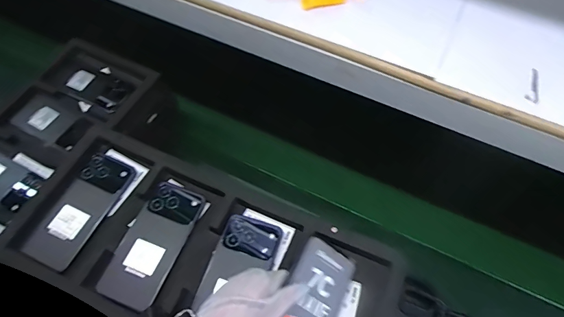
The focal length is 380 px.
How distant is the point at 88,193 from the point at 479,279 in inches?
29.78

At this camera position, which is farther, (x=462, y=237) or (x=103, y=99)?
(x=462, y=237)

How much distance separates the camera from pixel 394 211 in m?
0.910

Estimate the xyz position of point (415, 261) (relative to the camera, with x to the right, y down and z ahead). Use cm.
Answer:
(29.1, 22.6, 83.8)

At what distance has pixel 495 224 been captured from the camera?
0.827m

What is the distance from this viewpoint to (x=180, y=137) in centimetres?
78.5

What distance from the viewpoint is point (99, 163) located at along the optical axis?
55.4 centimetres

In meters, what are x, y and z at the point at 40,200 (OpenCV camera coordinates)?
(-0.327, 0.056, 0.520)

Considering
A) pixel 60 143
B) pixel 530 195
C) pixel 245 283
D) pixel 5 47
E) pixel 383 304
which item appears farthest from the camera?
pixel 5 47

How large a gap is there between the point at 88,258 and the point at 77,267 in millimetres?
15

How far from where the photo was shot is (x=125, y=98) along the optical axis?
73.5cm

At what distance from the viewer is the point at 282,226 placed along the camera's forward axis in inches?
20.47

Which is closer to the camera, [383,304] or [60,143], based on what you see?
[383,304]

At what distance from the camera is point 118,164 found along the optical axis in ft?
1.836

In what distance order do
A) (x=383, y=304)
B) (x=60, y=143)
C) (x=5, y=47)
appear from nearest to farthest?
(x=383, y=304) → (x=60, y=143) → (x=5, y=47)

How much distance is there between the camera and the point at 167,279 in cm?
47.6

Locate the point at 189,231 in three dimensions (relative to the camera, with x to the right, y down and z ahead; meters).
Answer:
(-0.124, 0.097, 0.510)

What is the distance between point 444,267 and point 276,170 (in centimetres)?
42.1

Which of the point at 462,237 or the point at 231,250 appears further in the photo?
the point at 462,237

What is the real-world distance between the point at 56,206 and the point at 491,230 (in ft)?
2.712

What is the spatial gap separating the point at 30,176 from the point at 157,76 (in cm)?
27.7

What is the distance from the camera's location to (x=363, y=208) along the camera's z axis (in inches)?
36.27

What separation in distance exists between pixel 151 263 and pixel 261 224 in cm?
14.7
